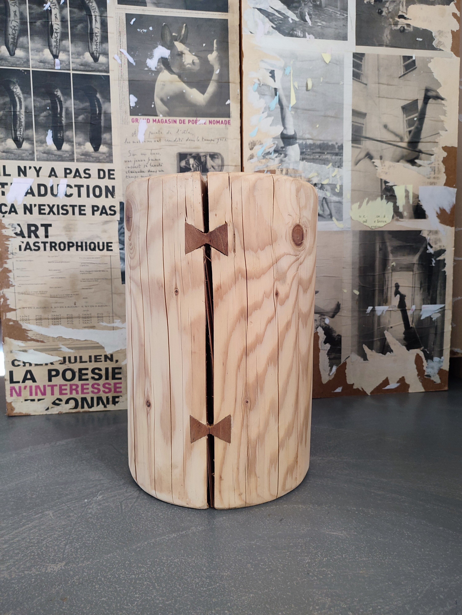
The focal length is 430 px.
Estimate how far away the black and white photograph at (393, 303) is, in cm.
108.1
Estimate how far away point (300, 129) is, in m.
0.996
